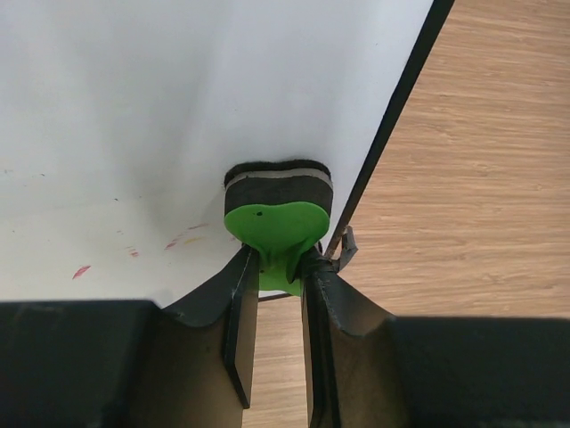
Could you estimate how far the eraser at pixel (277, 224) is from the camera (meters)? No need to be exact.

0.12 meters from the camera.

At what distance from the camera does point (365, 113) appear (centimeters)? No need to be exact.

Around 12 centimeters.

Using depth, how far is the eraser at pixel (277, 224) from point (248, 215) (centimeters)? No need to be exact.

1 centimeter

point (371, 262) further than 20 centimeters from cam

yes

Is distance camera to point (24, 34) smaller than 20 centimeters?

yes

